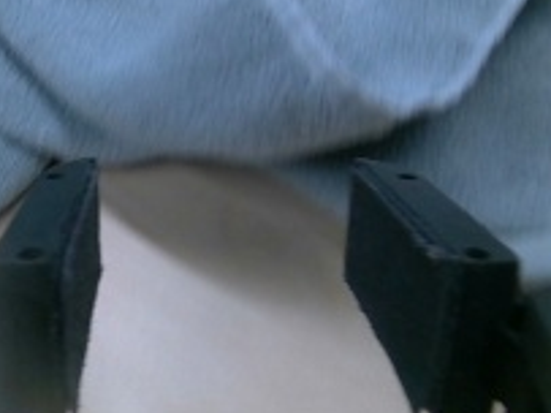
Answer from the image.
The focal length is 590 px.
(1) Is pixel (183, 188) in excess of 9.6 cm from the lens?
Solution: Yes
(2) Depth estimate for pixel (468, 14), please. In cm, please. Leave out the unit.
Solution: 18.6
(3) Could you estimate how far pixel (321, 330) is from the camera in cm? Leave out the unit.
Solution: 19.4
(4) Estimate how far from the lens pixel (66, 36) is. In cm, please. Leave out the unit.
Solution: 20.7
